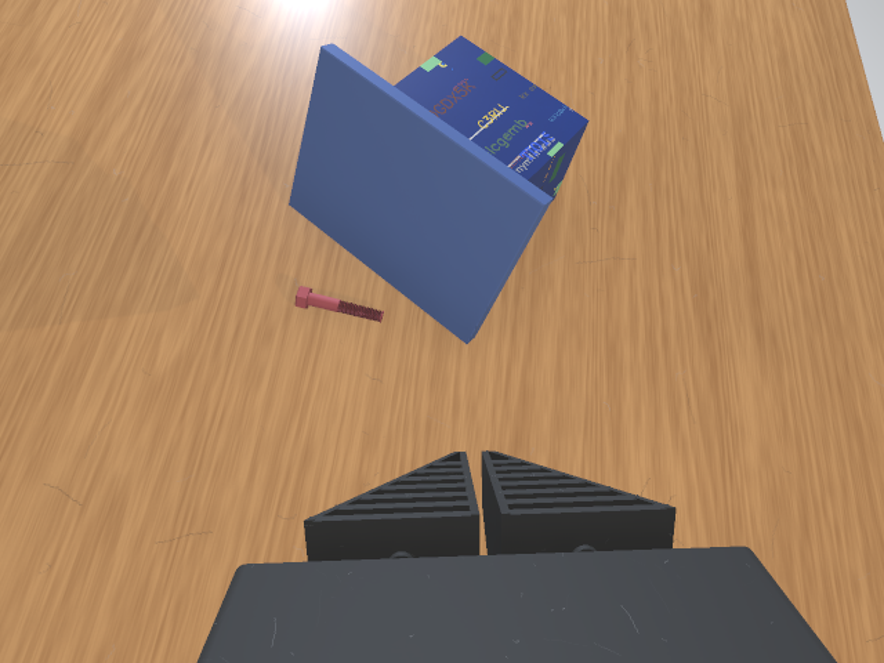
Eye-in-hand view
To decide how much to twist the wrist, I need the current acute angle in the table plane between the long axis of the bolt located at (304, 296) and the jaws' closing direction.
14 deg

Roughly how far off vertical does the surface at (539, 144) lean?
90 deg

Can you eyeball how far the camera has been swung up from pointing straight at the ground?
28 deg

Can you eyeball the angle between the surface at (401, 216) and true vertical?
19 deg

